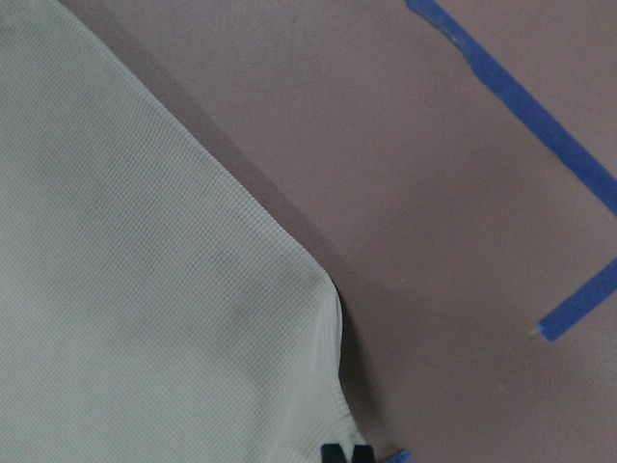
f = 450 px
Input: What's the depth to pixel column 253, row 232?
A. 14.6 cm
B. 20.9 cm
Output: B.
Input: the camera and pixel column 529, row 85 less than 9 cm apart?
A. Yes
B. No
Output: B.
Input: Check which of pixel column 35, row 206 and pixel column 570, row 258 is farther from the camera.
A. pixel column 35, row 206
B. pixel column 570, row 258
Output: A.
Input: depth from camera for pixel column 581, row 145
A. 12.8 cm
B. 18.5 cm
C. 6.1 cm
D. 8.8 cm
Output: B.
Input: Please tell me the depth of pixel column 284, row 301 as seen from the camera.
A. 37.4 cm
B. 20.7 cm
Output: B.
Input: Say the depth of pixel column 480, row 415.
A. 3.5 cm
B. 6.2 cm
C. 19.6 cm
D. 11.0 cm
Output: C.
